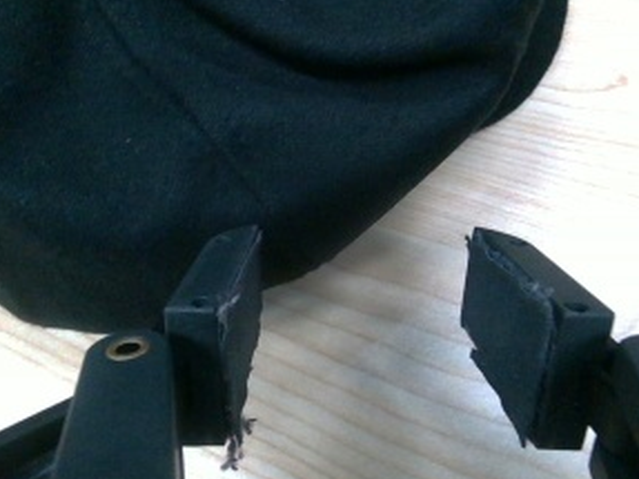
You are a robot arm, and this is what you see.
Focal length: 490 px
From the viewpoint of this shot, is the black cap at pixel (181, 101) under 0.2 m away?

yes

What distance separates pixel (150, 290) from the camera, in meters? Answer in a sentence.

The distance from the camera to pixel (150, 290) is 0.108 m.

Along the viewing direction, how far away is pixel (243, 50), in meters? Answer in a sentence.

Pixel (243, 50) lies at roughly 0.120 m from the camera.

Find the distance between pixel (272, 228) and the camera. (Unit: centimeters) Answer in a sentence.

In this image, the depth of pixel (272, 228) is roughly 11.8 cm.

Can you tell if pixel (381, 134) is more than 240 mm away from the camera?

no

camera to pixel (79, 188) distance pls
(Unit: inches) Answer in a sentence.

Seen from the camera, pixel (79, 188) lies at a depth of 4.4 in.

